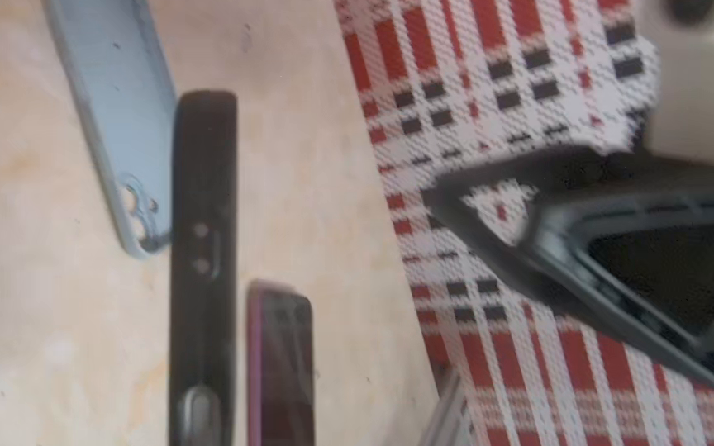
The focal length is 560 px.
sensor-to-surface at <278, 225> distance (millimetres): 432
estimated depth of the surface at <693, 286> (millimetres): 221
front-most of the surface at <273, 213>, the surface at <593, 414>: surface at <273, 213>
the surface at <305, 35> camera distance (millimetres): 521
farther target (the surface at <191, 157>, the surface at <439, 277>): surface at <439, 277>
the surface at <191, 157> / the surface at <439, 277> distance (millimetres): 661
